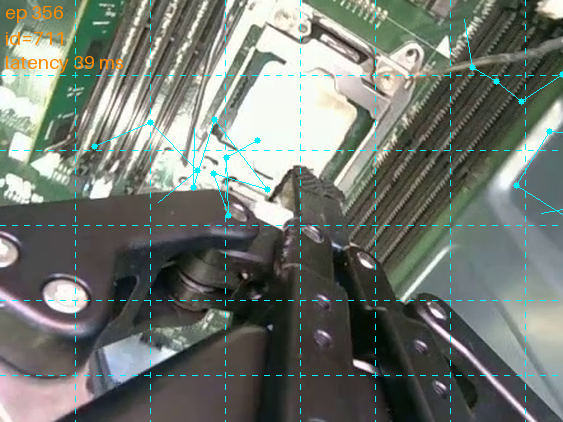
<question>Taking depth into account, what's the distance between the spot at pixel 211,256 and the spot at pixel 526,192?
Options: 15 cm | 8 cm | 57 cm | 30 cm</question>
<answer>15 cm</answer>
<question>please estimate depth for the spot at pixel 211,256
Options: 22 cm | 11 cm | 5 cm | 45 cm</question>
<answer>11 cm</answer>
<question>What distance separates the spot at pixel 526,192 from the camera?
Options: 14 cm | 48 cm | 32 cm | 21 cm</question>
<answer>21 cm</answer>
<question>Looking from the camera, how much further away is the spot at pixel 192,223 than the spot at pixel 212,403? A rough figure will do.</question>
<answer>3 cm</answer>
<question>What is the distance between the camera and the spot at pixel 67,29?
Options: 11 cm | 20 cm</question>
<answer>20 cm</answer>
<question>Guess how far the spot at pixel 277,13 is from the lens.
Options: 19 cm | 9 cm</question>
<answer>19 cm</answer>
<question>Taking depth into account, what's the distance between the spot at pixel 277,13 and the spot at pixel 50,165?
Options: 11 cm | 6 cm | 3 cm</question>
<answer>11 cm</answer>
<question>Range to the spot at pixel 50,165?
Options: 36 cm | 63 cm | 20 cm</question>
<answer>20 cm</answer>
